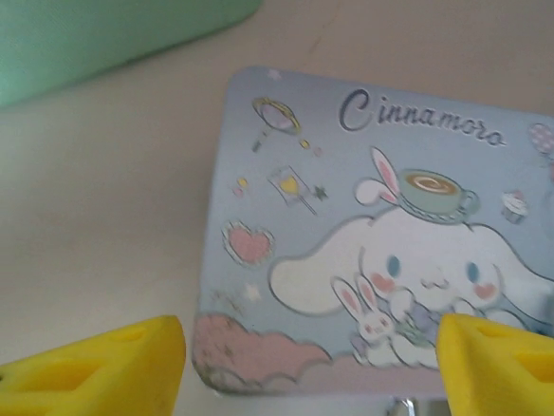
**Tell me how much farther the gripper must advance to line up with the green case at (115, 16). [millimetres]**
143 mm.

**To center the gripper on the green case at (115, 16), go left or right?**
Left.

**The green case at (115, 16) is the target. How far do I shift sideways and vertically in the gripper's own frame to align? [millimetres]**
101 mm left, then 72 mm up.

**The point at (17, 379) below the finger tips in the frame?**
Yes.

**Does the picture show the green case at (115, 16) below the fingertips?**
No.

